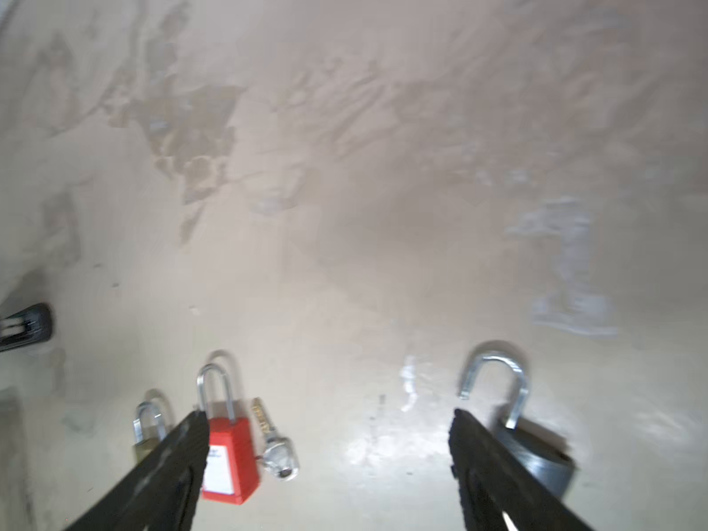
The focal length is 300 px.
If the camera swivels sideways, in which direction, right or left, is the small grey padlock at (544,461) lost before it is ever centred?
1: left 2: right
1
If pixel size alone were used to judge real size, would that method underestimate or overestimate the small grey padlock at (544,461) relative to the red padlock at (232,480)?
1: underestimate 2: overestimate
2
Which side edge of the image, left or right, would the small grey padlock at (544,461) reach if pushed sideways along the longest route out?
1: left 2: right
1
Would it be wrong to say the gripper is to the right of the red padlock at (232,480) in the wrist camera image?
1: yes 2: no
2
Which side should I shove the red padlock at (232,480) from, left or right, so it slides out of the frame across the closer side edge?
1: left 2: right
2
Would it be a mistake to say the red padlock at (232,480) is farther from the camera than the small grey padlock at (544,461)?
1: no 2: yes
1
